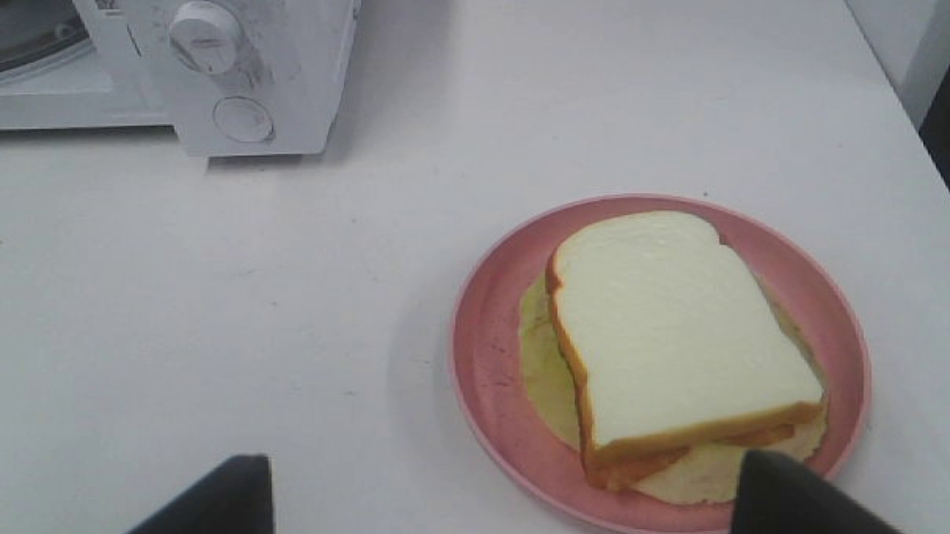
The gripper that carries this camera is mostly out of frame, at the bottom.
> Do we move right or left to line up with the sandwich near (x=675, y=338)?
It's right for the sandwich near (x=675, y=338).
> How far ahead of the fingertips is the pink round plate near (x=489, y=385), measured along the gripper's pointing direction? Roughly is fine.
About 27 centimeters, forward only.
> gripper pushed 10 centimeters where it points... still short of the sandwich near (x=675, y=338)? (Y/N)
Y
